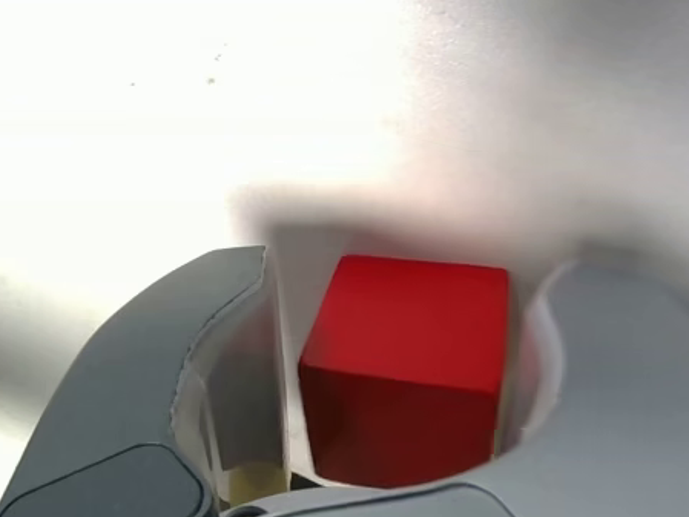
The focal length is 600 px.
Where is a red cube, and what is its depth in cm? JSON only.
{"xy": [404, 352], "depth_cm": 11.8}
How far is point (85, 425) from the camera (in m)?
0.081
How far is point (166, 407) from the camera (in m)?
0.081
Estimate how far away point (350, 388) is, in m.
0.118
